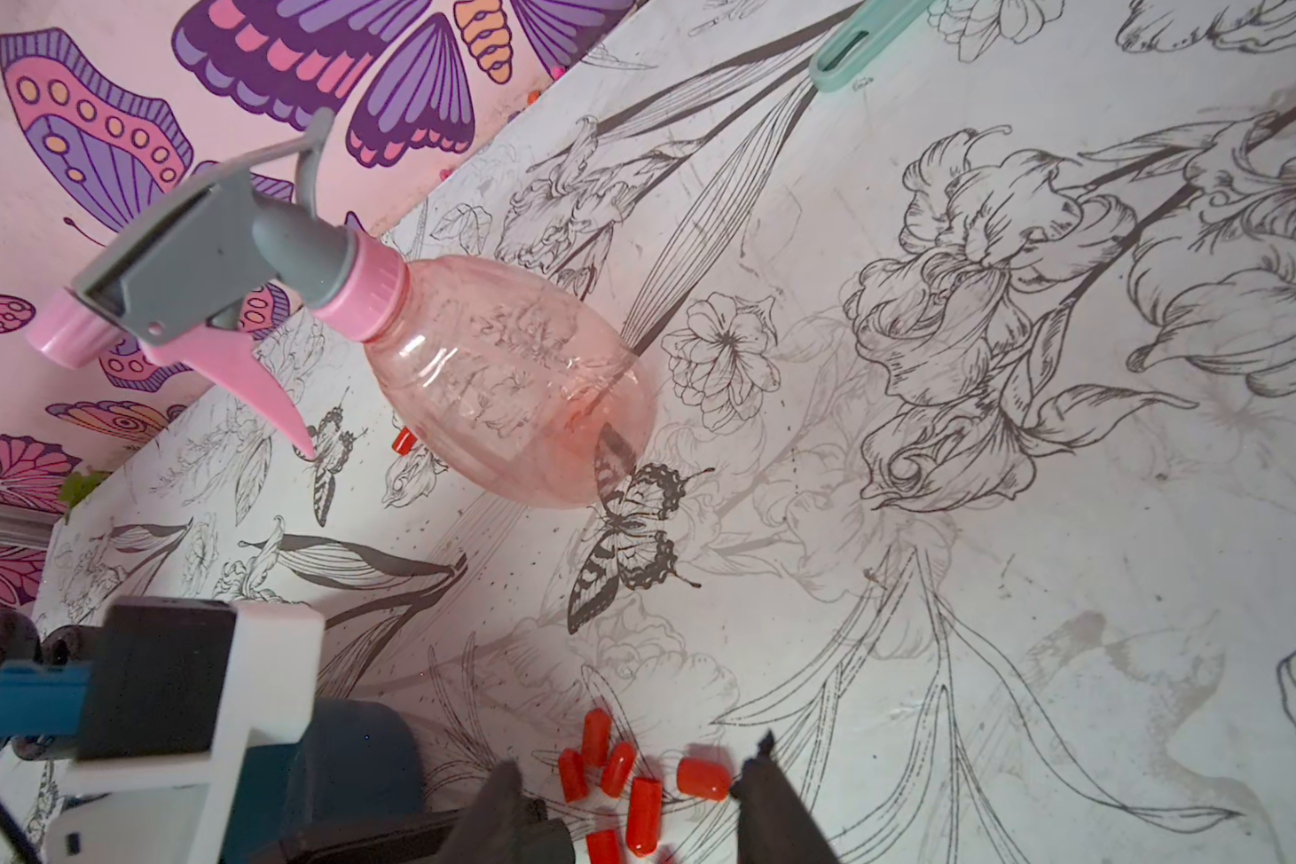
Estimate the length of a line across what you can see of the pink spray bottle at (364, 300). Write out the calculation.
Physical size ≈ 17.8 cm
Edge pixels: (138, 217), (655, 407)
Size in pixels = √((655 - 138)² + (407 - 217)²) = 551 px
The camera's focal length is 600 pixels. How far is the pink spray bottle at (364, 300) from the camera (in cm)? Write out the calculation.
Depth = focal length · physical size / size in pixels = 600 · 17.8 / 551 = 19.4 cm
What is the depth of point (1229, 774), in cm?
14.8
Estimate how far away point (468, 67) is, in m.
0.416
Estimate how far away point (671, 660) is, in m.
0.237
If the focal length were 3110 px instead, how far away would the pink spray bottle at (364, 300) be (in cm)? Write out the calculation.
Depth = focal length · physical size / size in pixels = 3110 · 17.8 / 551 = 100.5 cm
